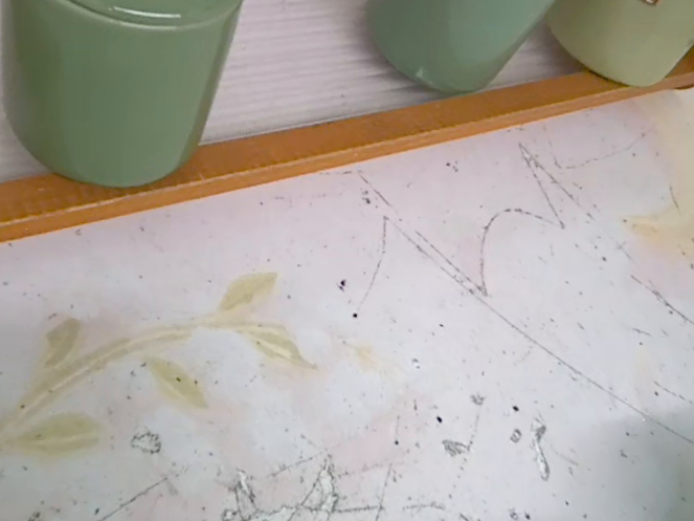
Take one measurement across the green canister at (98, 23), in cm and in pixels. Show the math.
Actual size ≈ 7.0 cm
Edge pixels: (2, 23), (234, 23)
Size in pixels = 234 - 2 = 232 px
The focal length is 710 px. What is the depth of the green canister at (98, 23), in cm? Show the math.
Distance = focal length * actual size / size in pixels = 710 * 7.0 / 232 = 21.4 cm
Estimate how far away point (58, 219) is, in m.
0.24
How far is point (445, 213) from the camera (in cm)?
34.1
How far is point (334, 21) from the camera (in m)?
0.37
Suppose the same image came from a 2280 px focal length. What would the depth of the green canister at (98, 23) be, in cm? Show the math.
Distance = focal length * actual size / size in pixels = 2280 * 7.0 / 232 = 68.8 cm
